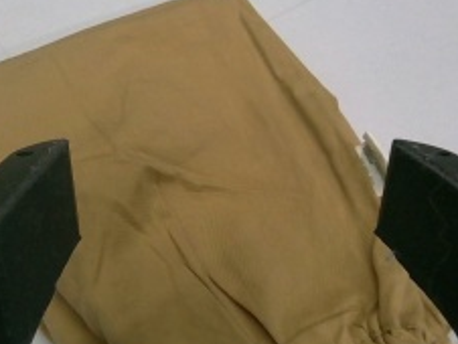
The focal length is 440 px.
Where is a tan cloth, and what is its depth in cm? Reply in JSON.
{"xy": [244, 324], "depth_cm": 15.6}
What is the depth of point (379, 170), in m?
0.19
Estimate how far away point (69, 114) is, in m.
0.18
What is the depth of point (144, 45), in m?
0.21
